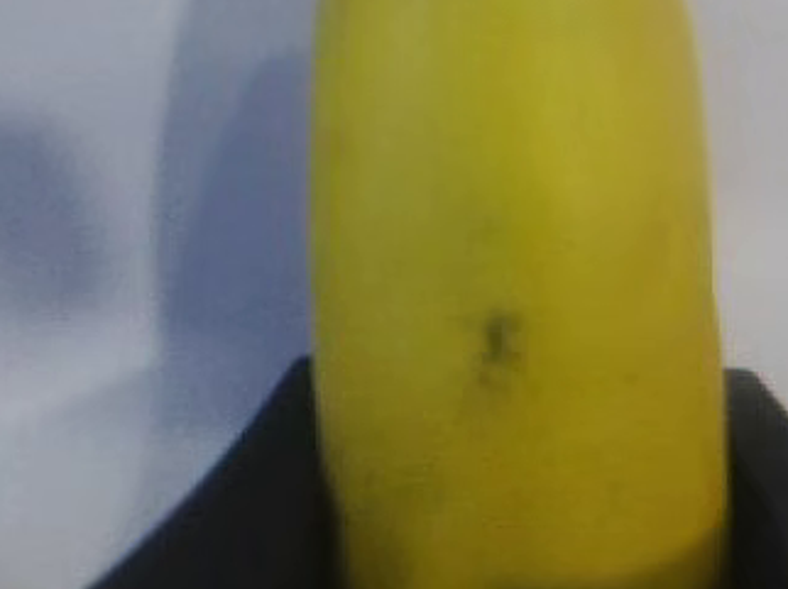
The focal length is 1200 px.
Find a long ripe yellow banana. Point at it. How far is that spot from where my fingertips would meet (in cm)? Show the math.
Where the fingertips would meet: at (526, 452), depth: about 12.0 cm
Long ripe yellow banana: at (520, 389), depth: about 8.3 cm
Forward = object depth - fingertip depth = 8.3 - 12.0 = -3.7 cm
Right of the fingertips: about -0.1 cm
Down from the fingertips: about -1.4 cm
Straight-line distance = sqrt(forward^2 + right^2 + down^2) = sqrt((-3.7)^2 + (-0.1)^2 + (-1.4)^2) = 4.0 cm
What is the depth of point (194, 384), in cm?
14.2
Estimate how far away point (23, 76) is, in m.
0.132
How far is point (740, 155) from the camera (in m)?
0.143
